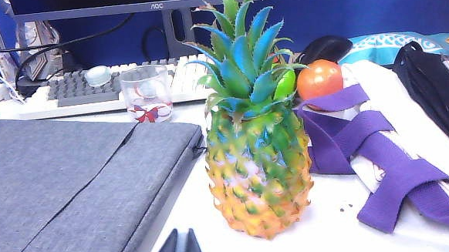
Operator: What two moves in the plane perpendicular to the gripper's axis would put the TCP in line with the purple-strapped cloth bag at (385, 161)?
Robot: right: 16.8 cm / down: 14.6 cm
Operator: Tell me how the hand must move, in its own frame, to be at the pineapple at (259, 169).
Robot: right: 4.3 cm / down: 12.2 cm / forward: 15.8 cm
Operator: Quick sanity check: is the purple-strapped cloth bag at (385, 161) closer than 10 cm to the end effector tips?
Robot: no
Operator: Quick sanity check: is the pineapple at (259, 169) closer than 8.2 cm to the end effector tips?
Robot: no
